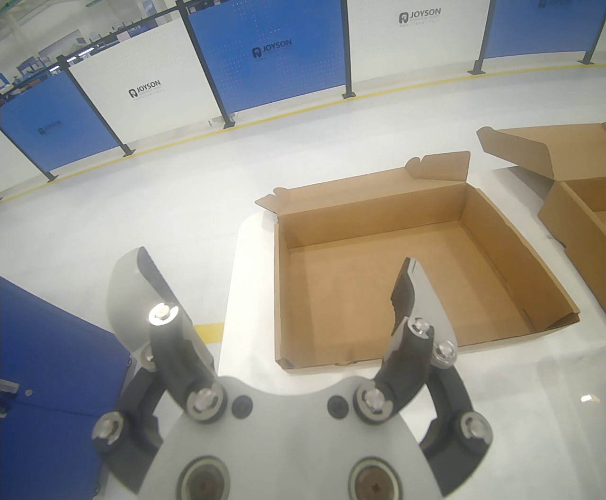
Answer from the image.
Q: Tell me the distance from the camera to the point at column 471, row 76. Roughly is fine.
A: 2.5 m
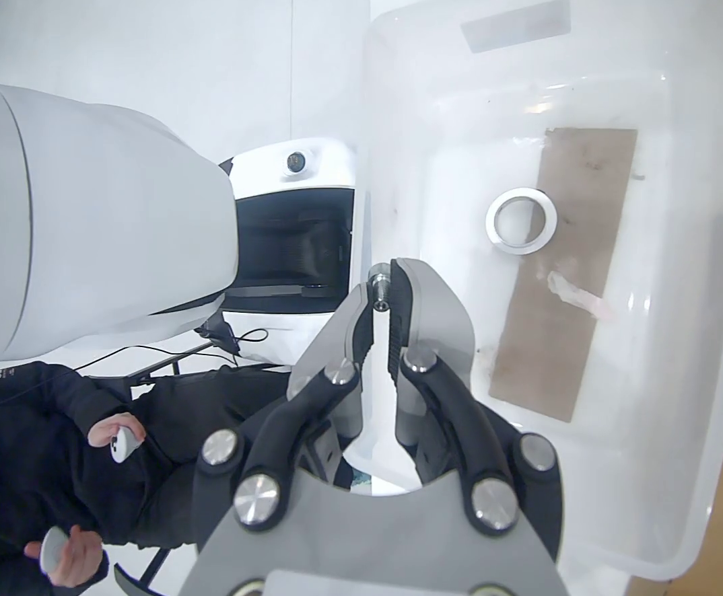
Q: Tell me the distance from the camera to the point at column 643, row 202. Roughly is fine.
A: 0.2 m
